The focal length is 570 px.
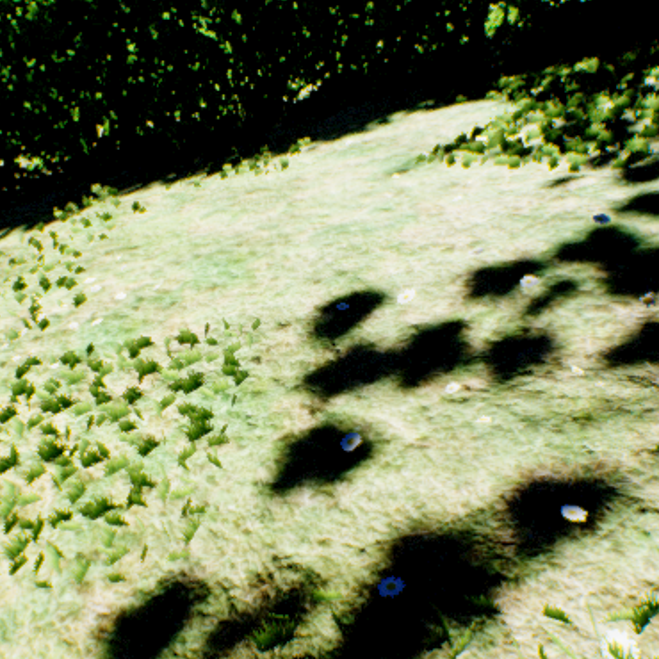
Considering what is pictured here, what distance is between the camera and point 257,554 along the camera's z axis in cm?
184

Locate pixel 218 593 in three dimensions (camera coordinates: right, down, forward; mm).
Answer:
(-363, 854, 1746)

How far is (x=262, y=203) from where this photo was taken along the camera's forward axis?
481 cm

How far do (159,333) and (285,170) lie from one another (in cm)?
279

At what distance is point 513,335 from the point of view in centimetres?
252

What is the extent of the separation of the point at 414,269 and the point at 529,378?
110cm

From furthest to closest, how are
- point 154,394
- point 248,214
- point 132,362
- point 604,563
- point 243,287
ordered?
point 248,214, point 243,287, point 132,362, point 154,394, point 604,563

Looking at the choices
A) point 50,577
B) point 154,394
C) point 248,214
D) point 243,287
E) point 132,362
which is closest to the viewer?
point 50,577

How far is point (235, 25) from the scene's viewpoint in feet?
24.4

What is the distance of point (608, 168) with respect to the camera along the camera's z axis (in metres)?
3.83

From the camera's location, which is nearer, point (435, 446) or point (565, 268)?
point (435, 446)

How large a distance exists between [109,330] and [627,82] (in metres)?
4.66

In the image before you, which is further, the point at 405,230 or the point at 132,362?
the point at 405,230

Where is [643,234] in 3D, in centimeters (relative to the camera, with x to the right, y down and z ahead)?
(148, -44, 300)

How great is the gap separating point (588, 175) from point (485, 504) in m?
2.70

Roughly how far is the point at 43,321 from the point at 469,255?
2724 millimetres

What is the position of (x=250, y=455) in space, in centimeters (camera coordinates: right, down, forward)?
(-33, 51, 225)

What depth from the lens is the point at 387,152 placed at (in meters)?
5.28

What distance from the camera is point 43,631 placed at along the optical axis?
1.76 meters

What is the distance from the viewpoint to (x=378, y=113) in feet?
22.2

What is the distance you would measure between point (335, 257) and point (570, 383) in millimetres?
1738

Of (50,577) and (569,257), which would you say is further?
(569,257)

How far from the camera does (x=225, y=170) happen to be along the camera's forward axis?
6024mm
